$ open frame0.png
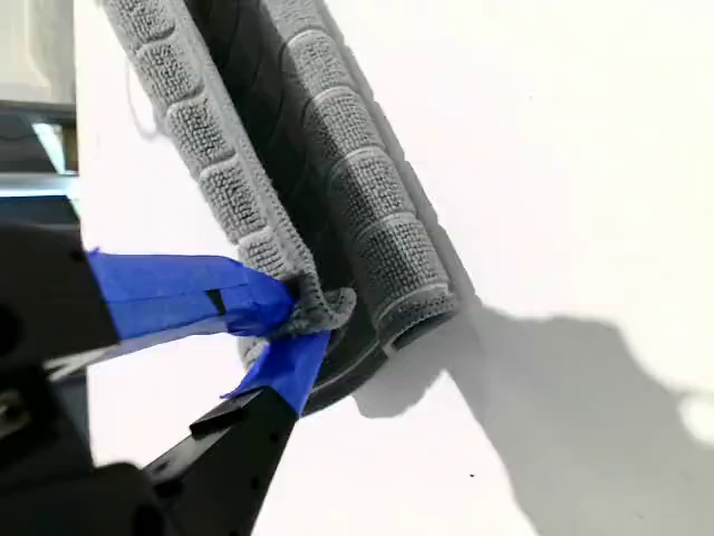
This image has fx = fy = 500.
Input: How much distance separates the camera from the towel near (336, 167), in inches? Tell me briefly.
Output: Roughly 6.0 in.
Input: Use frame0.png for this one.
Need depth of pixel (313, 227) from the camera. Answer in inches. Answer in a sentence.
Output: I'd estimate 6.6 in.
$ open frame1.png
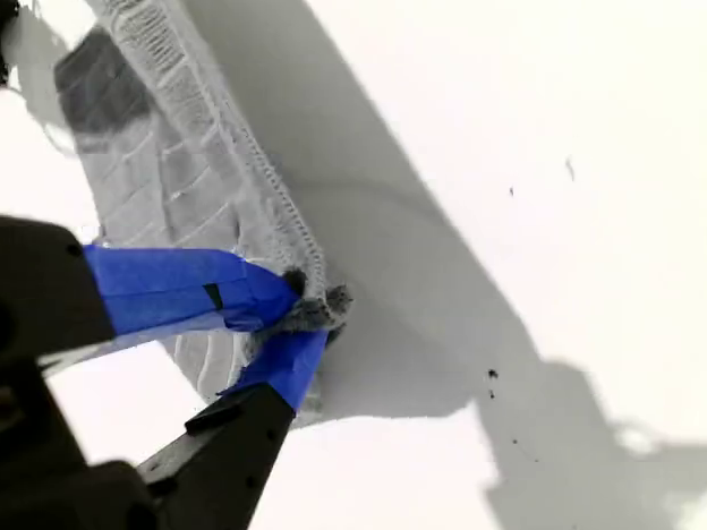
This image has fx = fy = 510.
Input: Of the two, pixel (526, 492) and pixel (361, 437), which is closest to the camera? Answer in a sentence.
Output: The closer one is pixel (526, 492).
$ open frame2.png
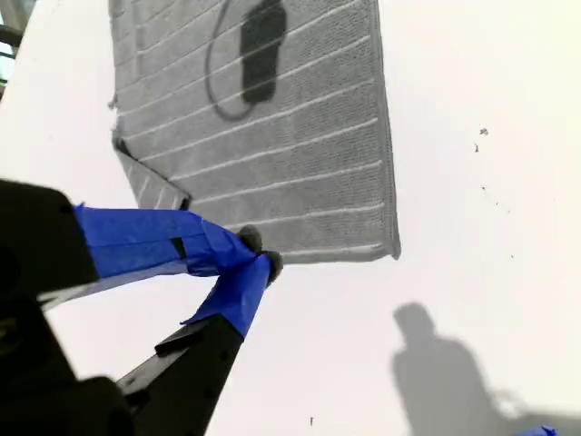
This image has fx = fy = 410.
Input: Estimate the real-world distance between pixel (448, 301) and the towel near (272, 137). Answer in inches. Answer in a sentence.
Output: The distance is about 6.4 in.
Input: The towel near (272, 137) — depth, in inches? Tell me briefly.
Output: 11.7 in, roughly.
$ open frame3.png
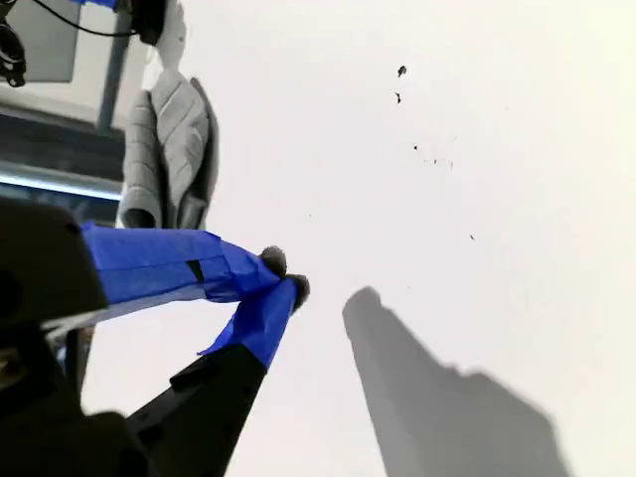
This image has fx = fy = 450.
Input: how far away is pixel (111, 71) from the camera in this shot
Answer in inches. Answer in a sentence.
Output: That's 94.1 in.
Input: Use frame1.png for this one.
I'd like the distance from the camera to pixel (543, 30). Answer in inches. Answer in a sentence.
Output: Pixel (543, 30) sits about 7.2 in away.
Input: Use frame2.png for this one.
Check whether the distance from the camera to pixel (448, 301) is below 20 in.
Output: Yes.
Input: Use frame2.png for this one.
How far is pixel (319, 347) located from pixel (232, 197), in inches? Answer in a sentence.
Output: My estimate is 5.2 in.
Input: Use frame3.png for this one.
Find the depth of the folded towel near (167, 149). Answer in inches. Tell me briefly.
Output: Estimated at 13.2 in.
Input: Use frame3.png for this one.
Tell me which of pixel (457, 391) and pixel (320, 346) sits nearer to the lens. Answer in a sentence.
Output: Pixel (457, 391) is in front.
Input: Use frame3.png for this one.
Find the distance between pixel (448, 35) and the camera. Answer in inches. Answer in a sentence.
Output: That's 5.1 in.
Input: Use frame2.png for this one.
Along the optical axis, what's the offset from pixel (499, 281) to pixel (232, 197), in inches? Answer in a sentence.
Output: The gap is 4.8 in.
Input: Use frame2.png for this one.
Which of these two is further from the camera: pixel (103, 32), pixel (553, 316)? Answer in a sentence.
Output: That's pixel (103, 32).
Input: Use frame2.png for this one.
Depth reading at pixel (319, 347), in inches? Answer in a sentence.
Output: The camera is 10.4 in from pixel (319, 347).
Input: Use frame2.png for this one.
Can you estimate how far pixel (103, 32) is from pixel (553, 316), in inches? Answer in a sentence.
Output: I get 20.7 in.
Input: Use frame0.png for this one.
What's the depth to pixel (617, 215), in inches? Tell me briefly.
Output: 4.9 in from the camera.
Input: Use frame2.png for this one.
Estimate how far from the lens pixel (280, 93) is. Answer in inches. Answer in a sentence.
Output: I'd estimate 11.6 in.
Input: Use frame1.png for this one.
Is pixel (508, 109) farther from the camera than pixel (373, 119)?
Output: No.
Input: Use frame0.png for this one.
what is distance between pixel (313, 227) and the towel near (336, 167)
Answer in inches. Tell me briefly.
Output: Around 0.9 in.
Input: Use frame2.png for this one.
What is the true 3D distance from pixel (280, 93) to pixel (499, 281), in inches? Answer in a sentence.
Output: That's roughly 7.4 in.
